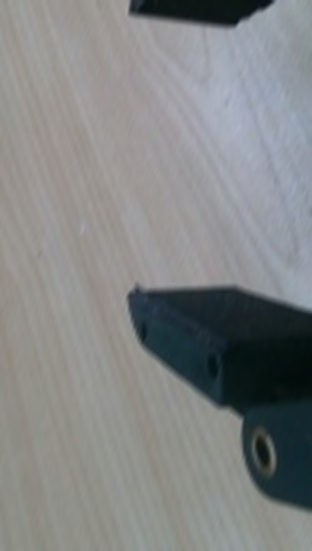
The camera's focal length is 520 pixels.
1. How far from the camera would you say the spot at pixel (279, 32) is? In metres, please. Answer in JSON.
{"value_m": 0.131}
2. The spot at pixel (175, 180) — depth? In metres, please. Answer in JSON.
{"value_m": 0.162}
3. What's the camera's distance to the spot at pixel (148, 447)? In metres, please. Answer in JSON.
{"value_m": 0.183}
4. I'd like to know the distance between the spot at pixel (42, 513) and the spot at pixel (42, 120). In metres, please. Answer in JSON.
{"value_m": 0.166}
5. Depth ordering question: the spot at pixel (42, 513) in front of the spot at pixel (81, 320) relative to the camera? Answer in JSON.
{"value": false}
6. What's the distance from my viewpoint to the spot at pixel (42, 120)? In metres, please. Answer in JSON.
{"value_m": 0.207}
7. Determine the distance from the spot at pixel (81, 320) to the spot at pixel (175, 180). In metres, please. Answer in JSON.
{"value_m": 0.070}
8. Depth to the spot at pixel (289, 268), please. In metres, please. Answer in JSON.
{"value_m": 0.139}
